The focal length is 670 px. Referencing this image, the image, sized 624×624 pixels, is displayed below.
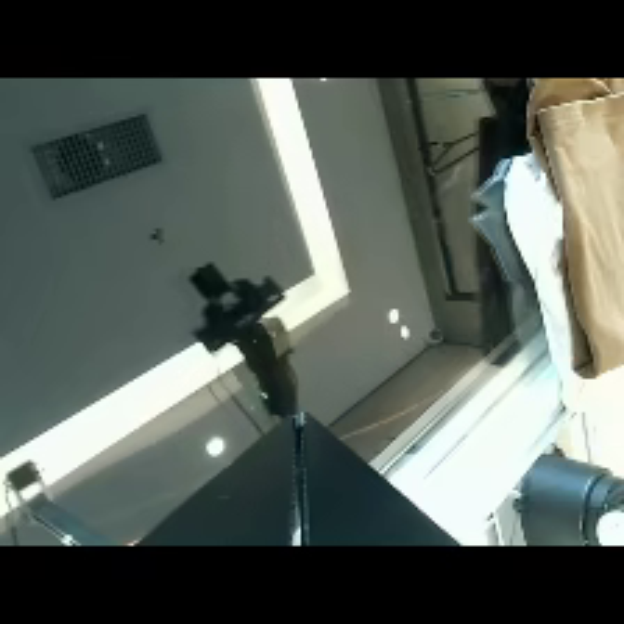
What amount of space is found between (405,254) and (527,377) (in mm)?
239

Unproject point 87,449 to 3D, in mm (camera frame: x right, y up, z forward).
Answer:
(-119, -73, 390)

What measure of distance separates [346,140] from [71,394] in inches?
11.14

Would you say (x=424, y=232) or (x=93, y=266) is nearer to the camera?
(x=93, y=266)

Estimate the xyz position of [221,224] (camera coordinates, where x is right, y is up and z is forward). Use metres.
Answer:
(-0.047, 0.066, 0.445)

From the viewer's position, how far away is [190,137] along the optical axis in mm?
426

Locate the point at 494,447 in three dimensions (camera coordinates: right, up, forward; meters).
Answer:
(0.205, -0.125, 0.677)

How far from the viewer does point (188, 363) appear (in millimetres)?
433

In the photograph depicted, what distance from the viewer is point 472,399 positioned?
0.649 m

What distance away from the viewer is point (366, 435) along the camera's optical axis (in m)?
0.550

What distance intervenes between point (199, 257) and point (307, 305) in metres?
0.101

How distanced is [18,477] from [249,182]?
9.32 inches

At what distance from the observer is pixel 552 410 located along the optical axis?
74.7cm

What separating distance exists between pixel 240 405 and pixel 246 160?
6.62 inches

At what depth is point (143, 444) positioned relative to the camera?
414 millimetres

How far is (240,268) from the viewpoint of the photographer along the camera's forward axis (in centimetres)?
45.8

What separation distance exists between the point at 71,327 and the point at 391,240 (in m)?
0.284

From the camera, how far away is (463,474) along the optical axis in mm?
646

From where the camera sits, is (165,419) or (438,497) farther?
(438,497)

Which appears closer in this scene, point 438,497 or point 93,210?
point 93,210

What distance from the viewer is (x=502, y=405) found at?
2.234 ft
